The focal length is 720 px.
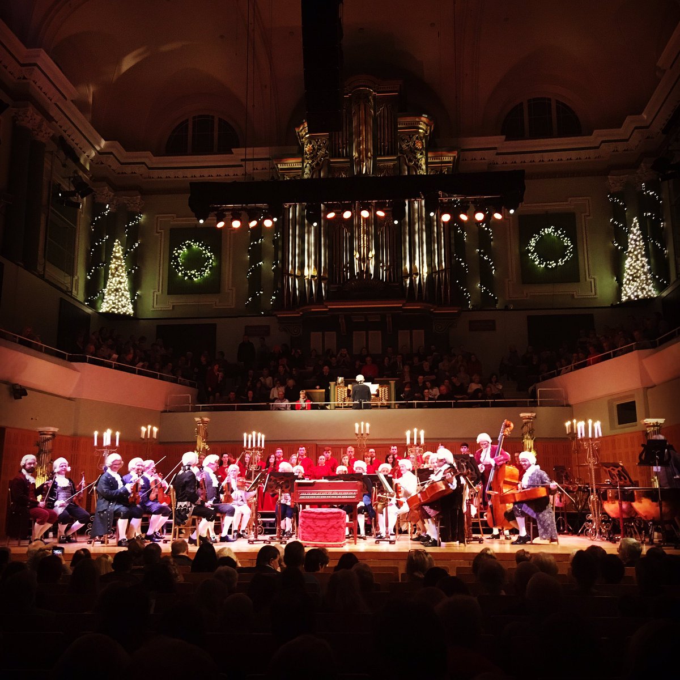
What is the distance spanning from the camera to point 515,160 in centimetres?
2236

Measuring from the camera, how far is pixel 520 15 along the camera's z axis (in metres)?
20.8

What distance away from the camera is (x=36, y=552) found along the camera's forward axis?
20.0ft

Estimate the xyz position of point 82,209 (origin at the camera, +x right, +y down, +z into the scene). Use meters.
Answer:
(-7.54, -3.83, 21.03)

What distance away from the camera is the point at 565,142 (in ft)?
72.6

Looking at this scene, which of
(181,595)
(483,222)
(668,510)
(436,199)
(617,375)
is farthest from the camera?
(483,222)

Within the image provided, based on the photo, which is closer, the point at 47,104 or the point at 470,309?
the point at 47,104

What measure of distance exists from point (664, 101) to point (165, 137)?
15151 millimetres

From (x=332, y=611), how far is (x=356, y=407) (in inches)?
550

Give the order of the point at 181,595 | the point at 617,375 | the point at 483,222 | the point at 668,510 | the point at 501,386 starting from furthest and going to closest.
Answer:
the point at 483,222 > the point at 501,386 > the point at 617,375 > the point at 668,510 > the point at 181,595

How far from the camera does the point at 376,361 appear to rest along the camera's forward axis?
20.7 metres

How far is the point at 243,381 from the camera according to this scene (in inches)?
826

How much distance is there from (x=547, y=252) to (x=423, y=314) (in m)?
4.78

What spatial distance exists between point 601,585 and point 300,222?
1707 centimetres

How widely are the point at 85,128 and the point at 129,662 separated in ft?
67.6

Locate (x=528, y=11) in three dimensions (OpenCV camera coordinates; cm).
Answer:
(540, -944, 2059)

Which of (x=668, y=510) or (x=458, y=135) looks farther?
(x=458, y=135)

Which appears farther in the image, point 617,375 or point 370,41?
point 370,41

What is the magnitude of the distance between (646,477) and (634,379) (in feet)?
6.74

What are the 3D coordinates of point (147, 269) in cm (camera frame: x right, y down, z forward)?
(-619, -226, 2305)

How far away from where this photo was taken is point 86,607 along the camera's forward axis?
4305 millimetres

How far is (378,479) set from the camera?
39.7 ft

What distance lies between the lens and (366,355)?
66.6ft
